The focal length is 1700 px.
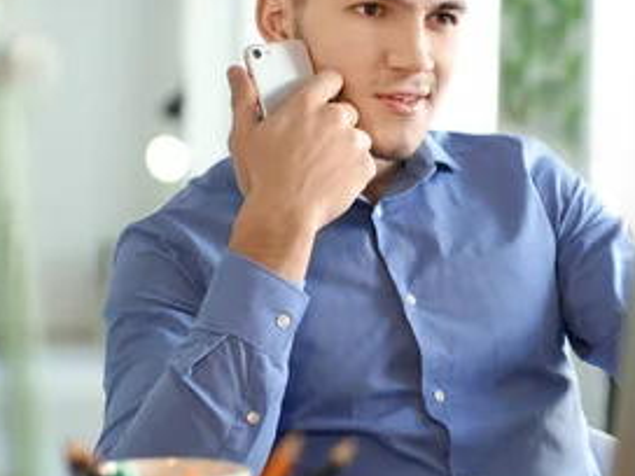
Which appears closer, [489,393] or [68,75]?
[489,393]

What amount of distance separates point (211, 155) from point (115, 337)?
26.7ft

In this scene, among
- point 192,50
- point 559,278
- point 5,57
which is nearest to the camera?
point 5,57

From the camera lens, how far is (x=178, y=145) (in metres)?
7.00

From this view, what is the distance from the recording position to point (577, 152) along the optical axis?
16.7 feet

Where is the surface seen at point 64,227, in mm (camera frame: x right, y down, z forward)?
(-1519, -65, 10333)

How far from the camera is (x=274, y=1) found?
1.78 meters

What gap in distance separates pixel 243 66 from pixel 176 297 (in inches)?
8.8

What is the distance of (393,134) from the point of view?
161 cm

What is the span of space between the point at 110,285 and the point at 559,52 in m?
3.77

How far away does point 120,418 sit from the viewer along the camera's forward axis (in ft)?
5.02

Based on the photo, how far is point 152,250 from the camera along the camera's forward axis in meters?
1.61

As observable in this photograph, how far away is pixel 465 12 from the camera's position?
5.43 feet

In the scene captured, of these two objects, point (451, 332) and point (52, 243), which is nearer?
point (451, 332)

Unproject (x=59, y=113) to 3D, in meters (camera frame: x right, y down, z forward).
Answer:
(-1.51, -0.73, 10.05)

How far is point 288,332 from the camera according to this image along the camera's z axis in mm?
1419

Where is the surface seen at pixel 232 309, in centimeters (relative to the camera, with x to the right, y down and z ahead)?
(-7, 6, 141)

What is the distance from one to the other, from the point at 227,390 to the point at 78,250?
9.01 m

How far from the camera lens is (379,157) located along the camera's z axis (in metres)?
1.63

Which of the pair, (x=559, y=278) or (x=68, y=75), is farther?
(x=68, y=75)

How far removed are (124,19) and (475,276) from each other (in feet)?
29.1

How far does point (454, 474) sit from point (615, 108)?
368cm

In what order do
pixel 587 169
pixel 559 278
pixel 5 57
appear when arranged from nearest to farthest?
pixel 5 57 < pixel 559 278 < pixel 587 169
